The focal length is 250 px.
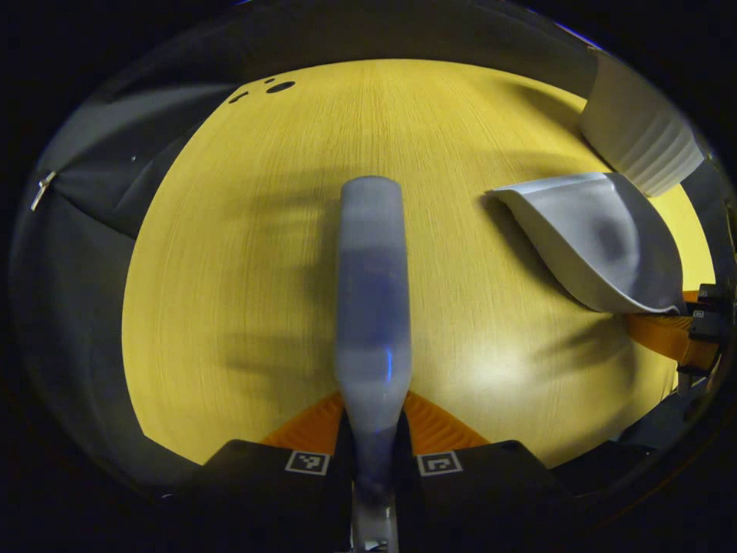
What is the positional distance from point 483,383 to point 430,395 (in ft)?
0.13

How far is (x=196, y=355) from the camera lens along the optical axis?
0.17 metres

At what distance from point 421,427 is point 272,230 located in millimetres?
194

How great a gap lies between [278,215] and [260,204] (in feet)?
0.09

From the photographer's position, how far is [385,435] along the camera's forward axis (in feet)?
0.28

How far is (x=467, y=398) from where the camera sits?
0.15m

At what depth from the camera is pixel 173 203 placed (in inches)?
8.92

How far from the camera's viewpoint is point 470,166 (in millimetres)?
201

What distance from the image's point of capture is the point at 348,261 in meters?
0.11

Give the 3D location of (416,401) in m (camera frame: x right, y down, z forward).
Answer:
(0.025, 0.076, 0.114)

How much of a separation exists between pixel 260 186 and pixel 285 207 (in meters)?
0.05

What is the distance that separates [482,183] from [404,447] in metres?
0.23

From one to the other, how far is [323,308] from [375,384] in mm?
92

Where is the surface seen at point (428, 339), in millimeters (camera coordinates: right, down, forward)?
(42, 50, 161)

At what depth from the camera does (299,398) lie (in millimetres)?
155

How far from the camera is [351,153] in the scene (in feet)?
0.70

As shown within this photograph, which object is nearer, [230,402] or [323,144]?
[230,402]

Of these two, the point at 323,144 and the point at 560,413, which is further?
the point at 323,144

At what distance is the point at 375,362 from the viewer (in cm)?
9.6

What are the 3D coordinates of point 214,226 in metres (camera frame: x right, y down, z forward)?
(-0.153, -0.057, 0.205)
